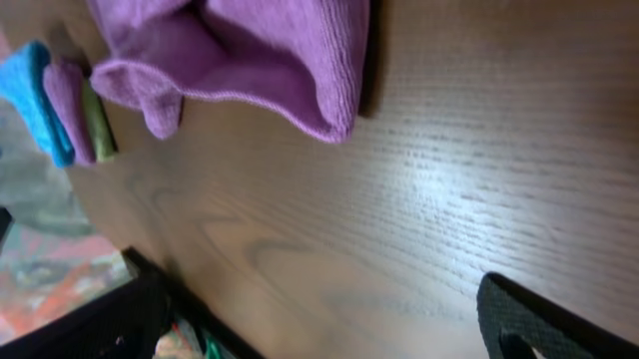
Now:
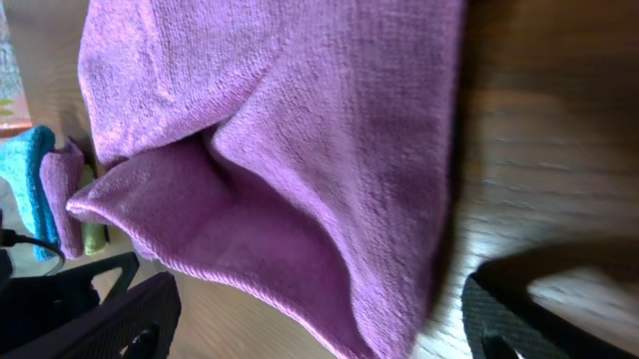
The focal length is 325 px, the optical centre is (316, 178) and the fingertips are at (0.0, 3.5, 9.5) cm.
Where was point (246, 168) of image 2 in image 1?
[234, 21]
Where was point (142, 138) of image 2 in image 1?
[148, 6]
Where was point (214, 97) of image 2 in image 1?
out of view
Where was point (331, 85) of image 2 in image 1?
out of view
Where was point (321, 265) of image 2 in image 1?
[296, 82]
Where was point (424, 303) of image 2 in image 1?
[361, 76]
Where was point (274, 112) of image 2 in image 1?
out of view
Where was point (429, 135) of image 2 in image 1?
out of view
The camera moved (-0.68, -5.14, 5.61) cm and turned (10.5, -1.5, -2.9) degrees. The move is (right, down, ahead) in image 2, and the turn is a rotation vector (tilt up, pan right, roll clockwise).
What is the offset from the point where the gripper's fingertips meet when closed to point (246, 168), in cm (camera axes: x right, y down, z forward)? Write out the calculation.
Same point in image 1: (234, 21)
Lens distortion: small
With the camera's turn undone = (234, 21) rotated by (-10.5, 1.5, 2.9) degrees = (254, 86)
Disparity in y = 86 - 168 = -82 px
Pixels from centre = 86 - 178 = -92 px
Depth = (focal length * move down - pixels from centre * move ahead) / disparity = (325 * (-5.14) - (-92) * 5.61) / (-82) = (-1670.5 - (-516.12)) / (-82) = -1154.38 / (-82) = 14.1 cm
Right of the camera = (x - centre x) * depth / focal length = (246 - 316) * 14.1 / 325 = -3.0 cm
Down from the camera = (y - centre y) * depth / focal length = (168 - 178) * 14.1 / 325 = -0.4 cm
Offset = (right, down, depth) - fingertips = (-3.0, -0.4, 14.1) - (0.0, 3.5, 9.5) = (-3.0, -3.9, 4.6) cm
Between the fingers? no
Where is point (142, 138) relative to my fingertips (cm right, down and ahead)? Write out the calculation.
Same point in image 1: (148, 6)
Lens distortion: small
With the camera's turn undone = (148, 6) rotated by (-10.5, 1.5, 2.9) degrees = (177, 71)
Disparity in y = 71 - 138 = -67 px
Pixels from centre = 71 - 178 = -107 px
Depth = (focal length * move down - pixels from centre * move ahead) / disparity = (325 * (-5.14) - (-107) * 5.61) / (-67) = (-1670.5 - (-600.27)) / (-67) = -1070.23 / (-67) = 16.0 cm
Right of the camera = (x - centre x) * depth / focal length = (142 - 316) * 16.0 / 325 = -8.6 cm
Down from the camera = (y - centre y) * depth / focal length = (138 - 178) * 16.0 / 325 = -2.0 cm
Offset = (right, down, depth) - fingertips = (-8.6, -2.0, 16.0) - (0.0, 3.5, 9.5) = (-8.6, -5.5, 6.5) cm
Between the fingers? no
